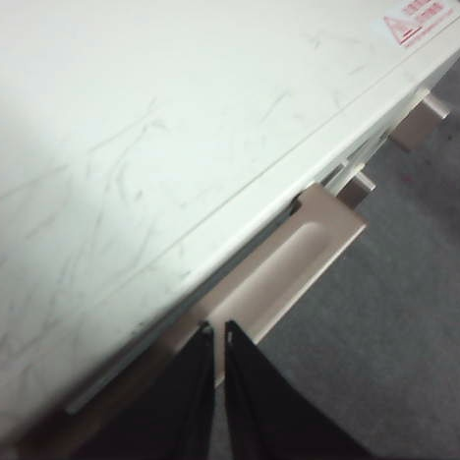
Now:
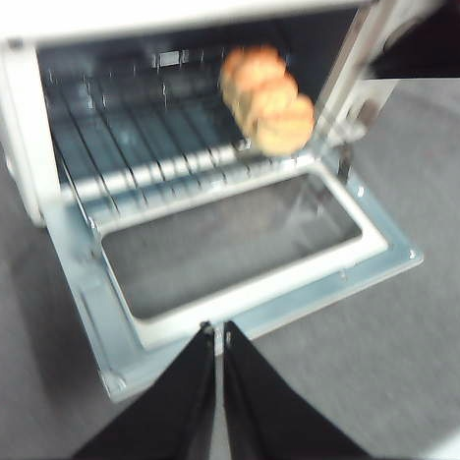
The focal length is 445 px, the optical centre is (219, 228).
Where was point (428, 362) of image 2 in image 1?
out of view
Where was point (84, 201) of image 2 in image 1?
out of view
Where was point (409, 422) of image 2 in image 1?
out of view
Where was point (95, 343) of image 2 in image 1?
out of view
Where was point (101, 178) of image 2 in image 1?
out of view
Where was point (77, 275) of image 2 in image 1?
out of view
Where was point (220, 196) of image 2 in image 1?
hidden
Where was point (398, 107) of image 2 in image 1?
hidden
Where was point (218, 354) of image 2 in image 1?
on the gripper
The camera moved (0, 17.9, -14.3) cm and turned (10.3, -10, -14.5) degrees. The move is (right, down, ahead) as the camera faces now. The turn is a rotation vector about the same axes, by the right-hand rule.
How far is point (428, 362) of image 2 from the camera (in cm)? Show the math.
Same point in image 1: out of view, so can't triangulate
Depth ~ 39.1 cm
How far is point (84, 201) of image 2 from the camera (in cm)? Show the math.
Same point in image 1: out of view, so can't triangulate
Depth ~ 37.2 cm
